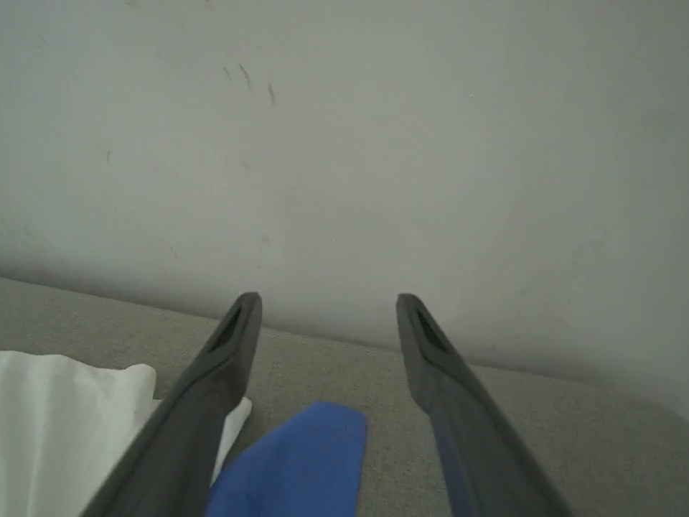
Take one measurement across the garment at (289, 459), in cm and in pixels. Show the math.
True size ≈ 8.6 cm
Endpoints: (235, 459), (361, 459)
Size in pixels = 361 - 235 = 126 px
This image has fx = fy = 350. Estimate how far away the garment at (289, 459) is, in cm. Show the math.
Depth = focal length · true size / size in pixels = 350 · 8.6 / 126 = 23.9 cm
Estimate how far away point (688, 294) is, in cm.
28.7
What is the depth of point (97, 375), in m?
0.289
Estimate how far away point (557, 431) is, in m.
0.275
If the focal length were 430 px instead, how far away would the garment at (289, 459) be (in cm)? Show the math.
Depth = focal length · true size / size in pixels = 430 · 8.6 / 126 = 29.3 cm
